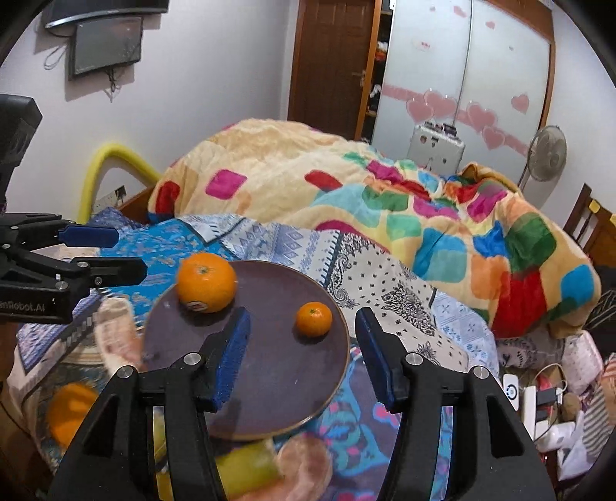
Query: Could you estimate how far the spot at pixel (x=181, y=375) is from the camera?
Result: 64 millimetres.
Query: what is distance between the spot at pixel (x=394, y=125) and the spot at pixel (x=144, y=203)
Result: 1759 millimetres.
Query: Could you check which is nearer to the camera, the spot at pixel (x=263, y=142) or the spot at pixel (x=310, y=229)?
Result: The spot at pixel (x=310, y=229).
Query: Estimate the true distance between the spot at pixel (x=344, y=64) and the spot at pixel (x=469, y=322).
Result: 2498 millimetres.
